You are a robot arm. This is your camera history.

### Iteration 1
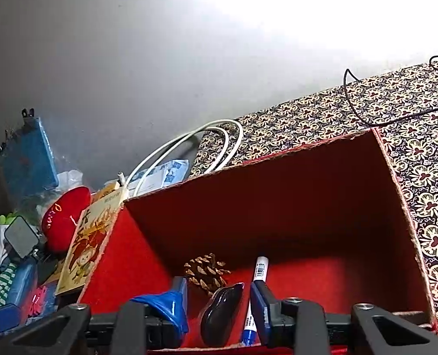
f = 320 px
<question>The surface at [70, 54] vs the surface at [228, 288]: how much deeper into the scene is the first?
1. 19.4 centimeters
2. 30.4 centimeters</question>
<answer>2</answer>
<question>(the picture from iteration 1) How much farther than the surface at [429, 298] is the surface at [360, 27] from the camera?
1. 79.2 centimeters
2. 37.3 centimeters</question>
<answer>2</answer>
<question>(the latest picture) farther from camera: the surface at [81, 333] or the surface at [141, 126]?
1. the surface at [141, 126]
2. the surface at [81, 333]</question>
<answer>1</answer>

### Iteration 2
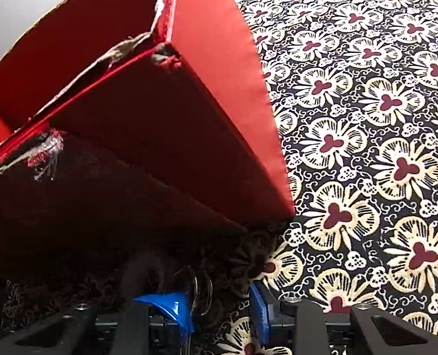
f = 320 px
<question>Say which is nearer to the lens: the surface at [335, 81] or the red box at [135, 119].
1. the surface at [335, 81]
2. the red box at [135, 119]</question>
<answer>2</answer>
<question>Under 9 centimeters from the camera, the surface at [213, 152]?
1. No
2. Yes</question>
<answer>1</answer>
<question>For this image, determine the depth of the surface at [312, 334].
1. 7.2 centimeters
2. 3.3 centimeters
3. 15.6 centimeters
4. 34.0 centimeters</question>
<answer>1</answer>
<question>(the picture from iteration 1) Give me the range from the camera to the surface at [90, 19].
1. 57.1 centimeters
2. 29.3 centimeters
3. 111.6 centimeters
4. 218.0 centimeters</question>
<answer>1</answer>
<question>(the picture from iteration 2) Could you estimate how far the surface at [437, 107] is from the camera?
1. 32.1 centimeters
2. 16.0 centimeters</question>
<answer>2</answer>
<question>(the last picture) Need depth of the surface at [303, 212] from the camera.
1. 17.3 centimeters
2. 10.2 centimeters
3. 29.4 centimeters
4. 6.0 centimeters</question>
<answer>1</answer>
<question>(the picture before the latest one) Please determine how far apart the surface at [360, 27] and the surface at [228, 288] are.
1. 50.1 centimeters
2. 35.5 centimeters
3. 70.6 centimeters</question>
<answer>1</answer>
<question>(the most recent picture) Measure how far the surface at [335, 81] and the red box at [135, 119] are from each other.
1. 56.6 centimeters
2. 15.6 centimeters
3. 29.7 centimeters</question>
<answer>2</answer>
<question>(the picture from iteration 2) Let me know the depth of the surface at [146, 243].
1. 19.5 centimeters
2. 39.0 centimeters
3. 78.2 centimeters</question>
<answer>1</answer>
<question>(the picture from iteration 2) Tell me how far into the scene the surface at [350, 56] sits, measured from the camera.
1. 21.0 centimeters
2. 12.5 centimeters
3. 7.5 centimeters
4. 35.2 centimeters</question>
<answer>1</answer>
